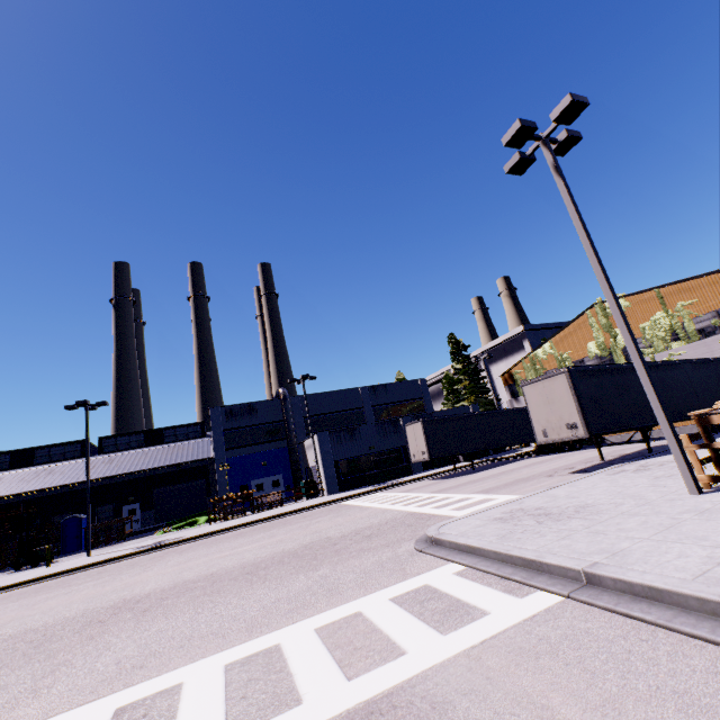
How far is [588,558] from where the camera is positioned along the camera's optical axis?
225 inches

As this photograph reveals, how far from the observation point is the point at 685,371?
57.0ft

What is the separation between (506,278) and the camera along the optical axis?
214ft

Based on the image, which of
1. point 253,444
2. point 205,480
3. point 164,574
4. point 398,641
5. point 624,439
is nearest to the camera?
point 398,641

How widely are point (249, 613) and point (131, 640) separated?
8.06 ft

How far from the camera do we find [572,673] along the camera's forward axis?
145 inches

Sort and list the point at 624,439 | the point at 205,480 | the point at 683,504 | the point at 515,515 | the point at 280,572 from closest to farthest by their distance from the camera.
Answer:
1. the point at 683,504
2. the point at 515,515
3. the point at 280,572
4. the point at 624,439
5. the point at 205,480

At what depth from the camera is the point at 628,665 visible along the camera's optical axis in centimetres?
361

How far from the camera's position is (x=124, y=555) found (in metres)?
19.7

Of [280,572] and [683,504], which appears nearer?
[683,504]

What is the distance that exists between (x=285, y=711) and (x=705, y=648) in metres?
4.47

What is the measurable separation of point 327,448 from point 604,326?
23.9m

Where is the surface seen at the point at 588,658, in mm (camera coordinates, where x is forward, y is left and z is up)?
(3836, -2439, -3183)

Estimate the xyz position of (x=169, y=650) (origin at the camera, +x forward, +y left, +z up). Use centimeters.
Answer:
(643, 341, -519)

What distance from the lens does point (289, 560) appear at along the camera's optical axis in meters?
11.1

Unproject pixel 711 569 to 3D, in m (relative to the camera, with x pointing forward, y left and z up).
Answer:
(4.54, -4.44, -2.65)

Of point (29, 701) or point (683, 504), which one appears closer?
point (29, 701)

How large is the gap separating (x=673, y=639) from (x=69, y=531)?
39892 mm

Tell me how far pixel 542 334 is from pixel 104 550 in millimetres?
57805

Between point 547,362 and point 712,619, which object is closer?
point 712,619

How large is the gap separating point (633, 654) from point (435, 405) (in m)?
75.2

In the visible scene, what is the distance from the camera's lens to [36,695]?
5.83 metres

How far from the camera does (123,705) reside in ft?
16.2
